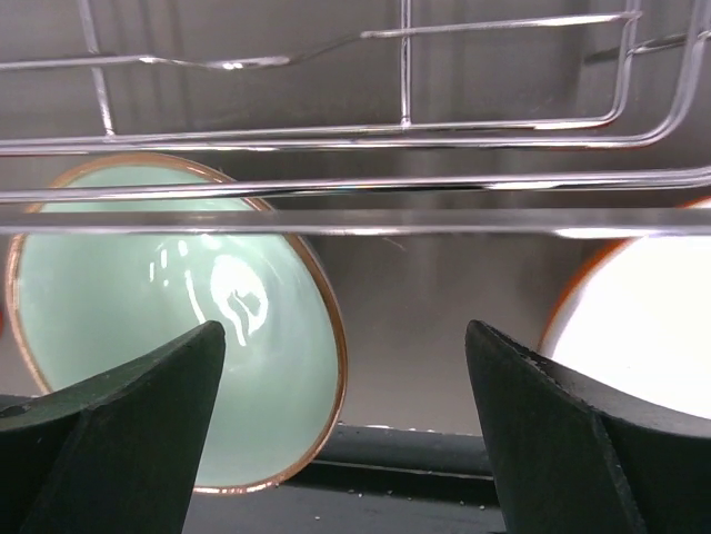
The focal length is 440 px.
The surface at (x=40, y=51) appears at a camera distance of 18.0 cm.
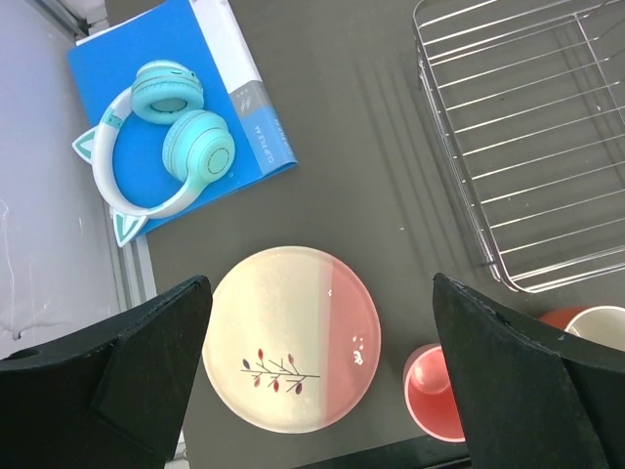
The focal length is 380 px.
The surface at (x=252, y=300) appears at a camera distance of 45.4 cm.
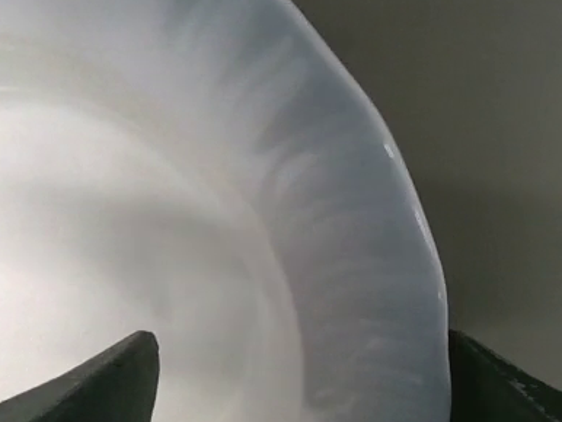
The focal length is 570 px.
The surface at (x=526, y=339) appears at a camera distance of 14.3 cm.
